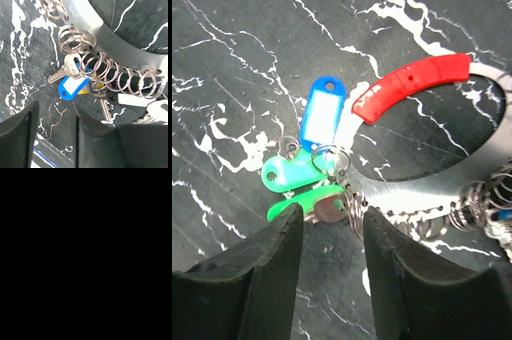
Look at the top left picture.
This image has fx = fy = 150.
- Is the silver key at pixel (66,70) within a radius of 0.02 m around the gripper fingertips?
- no
